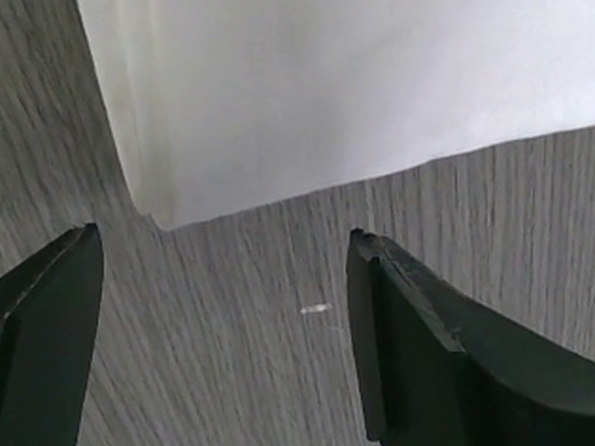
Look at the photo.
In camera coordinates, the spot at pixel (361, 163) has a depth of 17 cm.
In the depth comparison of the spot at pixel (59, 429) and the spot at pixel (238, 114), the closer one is the spot at pixel (59, 429).
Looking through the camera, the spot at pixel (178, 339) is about 20 cm away.
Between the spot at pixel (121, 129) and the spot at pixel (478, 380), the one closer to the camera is the spot at pixel (478, 380).
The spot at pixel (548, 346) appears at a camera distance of 9 cm.
